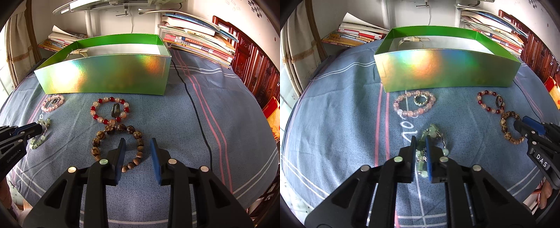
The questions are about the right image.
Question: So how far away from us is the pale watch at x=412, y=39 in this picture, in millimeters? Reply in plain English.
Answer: From the viewpoint of this photo, the pale watch at x=412, y=39 is 188 millimeters away.

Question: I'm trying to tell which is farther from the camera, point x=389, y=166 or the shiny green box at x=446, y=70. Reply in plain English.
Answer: In this photo, of point x=389, y=166 and the shiny green box at x=446, y=70, the more distant one is the shiny green box at x=446, y=70.

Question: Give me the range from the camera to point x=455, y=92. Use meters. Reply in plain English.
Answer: From where the picture was taken, point x=455, y=92 is about 0.173 meters away.

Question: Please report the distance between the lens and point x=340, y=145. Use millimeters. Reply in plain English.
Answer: The distance between the lens and point x=340, y=145 is 121 millimeters.

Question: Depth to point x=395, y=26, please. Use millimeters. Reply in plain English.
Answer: The camera is separated from point x=395, y=26 by 421 millimeters.

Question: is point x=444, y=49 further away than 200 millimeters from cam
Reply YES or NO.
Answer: NO

